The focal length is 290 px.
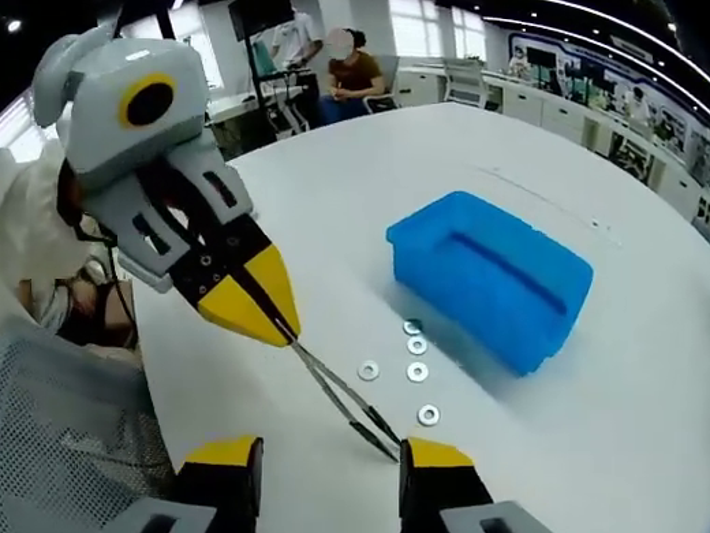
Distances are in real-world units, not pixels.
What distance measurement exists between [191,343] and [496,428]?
0.895 feet

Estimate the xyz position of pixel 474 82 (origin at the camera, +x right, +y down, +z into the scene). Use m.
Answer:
(1.015, -1.541, 1.898)

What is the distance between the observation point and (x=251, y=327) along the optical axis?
12.6cm

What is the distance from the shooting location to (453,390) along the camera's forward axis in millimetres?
192

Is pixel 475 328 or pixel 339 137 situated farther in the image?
pixel 339 137

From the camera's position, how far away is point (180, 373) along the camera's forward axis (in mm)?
213

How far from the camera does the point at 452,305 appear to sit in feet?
0.733

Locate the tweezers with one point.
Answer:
(350, 390)

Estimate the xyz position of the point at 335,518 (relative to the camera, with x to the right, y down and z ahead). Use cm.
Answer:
(-0.8, 15.6, 12.9)

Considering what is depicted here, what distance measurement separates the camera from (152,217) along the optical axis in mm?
111

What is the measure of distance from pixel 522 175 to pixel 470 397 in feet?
1.402

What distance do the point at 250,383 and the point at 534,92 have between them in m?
2.509

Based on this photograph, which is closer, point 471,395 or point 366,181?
point 471,395

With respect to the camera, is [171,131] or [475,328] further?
[475,328]

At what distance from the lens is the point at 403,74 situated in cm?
239.9

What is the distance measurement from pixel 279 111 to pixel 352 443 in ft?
7.365

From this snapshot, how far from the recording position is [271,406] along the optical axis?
19.1 centimetres

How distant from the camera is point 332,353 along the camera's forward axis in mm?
224
